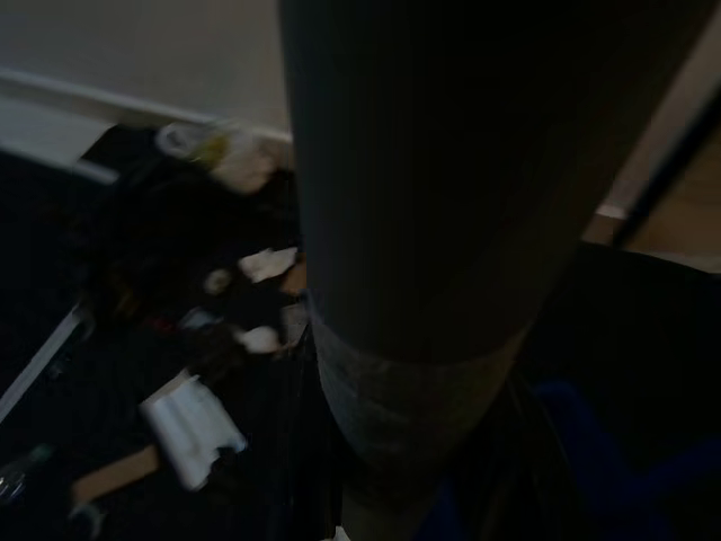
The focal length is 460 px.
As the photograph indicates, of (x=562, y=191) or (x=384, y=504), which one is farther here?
(x=384, y=504)

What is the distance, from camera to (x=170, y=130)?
0.900 meters

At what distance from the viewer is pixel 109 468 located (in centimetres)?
67.9

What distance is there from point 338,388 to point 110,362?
840mm

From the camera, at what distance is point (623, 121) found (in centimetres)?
4.1

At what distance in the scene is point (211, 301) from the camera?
2.665 ft

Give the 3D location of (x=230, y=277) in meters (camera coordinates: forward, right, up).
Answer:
(0.836, -0.245, -0.016)

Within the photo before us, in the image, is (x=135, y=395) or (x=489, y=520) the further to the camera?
(x=135, y=395)

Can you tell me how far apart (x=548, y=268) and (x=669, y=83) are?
0.021 meters

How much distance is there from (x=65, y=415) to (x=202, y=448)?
24.4 cm

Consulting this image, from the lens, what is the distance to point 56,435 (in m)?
0.713

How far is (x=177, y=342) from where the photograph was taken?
779mm

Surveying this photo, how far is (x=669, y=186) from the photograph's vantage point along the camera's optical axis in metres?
0.682

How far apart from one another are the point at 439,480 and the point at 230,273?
80.8cm

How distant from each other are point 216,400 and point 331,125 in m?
0.749

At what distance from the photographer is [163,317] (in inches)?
31.63

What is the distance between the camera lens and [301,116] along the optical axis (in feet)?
0.154

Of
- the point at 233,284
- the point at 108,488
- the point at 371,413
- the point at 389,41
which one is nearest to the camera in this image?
the point at 389,41

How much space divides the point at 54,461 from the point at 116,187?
1.573 ft

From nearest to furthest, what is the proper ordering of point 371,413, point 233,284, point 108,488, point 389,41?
point 389,41 < point 371,413 < point 108,488 < point 233,284

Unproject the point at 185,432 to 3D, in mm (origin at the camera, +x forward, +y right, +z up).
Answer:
(695, -274, -250)

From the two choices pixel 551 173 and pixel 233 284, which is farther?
pixel 233 284

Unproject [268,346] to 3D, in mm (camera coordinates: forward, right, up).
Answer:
(752, -157, -128)
